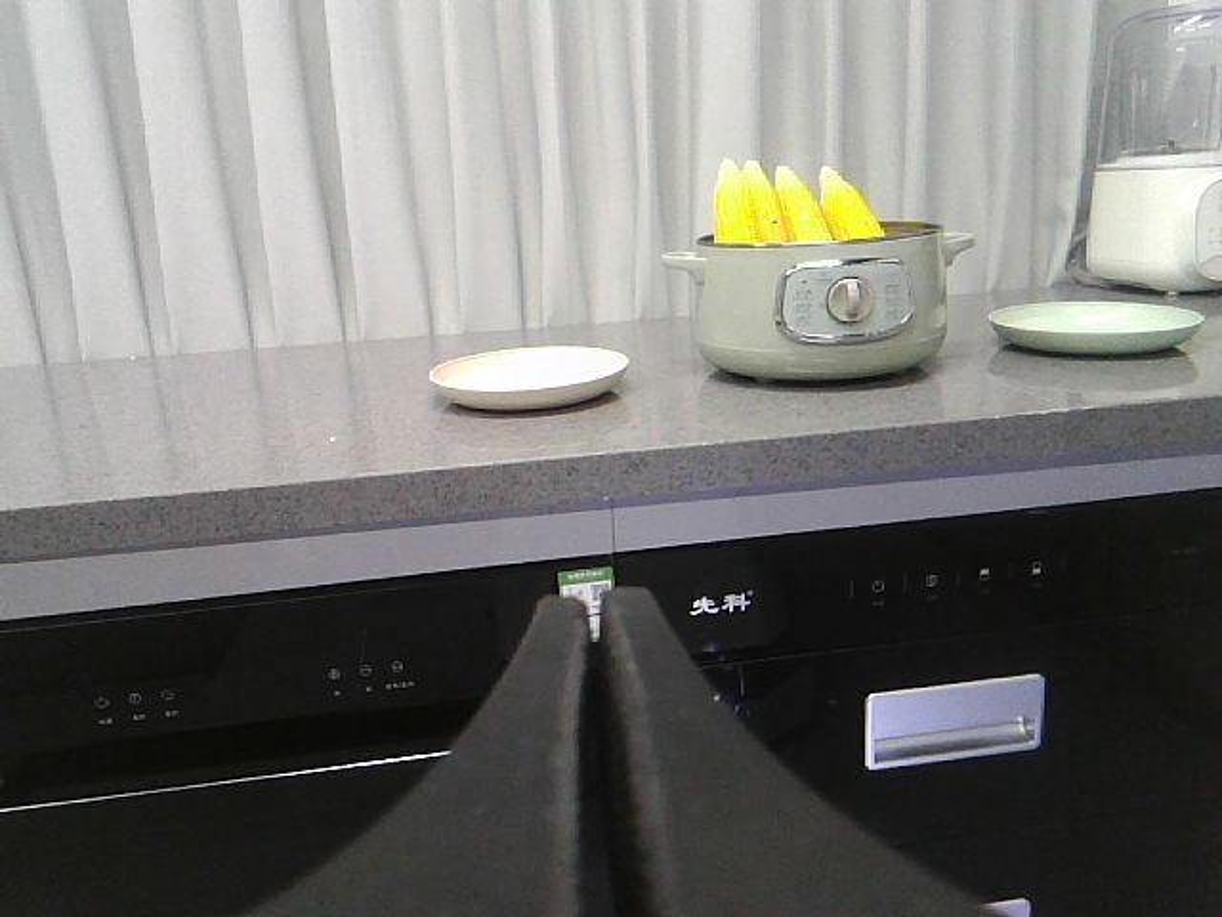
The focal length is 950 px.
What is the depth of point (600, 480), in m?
0.735
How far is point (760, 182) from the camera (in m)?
1.010
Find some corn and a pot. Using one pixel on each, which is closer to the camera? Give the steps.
Corn: at (850, 218), depth ~ 97.6 cm
Pot: at (787, 310), depth ~ 84.3 cm
Depths: 84.3 < 97.6
Closer: pot
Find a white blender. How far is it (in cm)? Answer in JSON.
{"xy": [1156, 199], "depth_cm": 122.4}
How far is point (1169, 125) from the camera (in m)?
1.278
